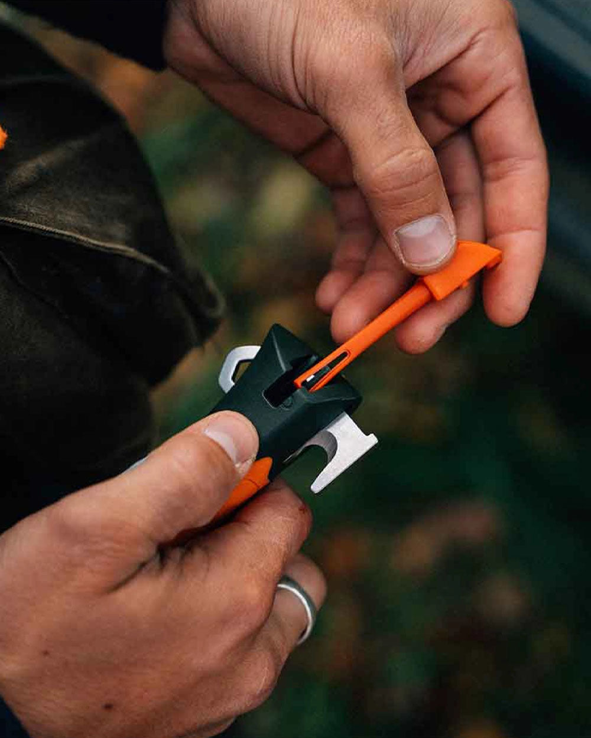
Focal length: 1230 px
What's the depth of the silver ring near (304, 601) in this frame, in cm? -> 35.6 cm
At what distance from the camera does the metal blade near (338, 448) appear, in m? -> 0.326 m
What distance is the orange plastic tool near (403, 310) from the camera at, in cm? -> 34.6 cm
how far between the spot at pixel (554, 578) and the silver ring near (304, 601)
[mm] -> 147 mm
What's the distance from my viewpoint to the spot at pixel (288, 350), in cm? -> 33.0 cm
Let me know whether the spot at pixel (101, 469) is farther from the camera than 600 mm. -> no
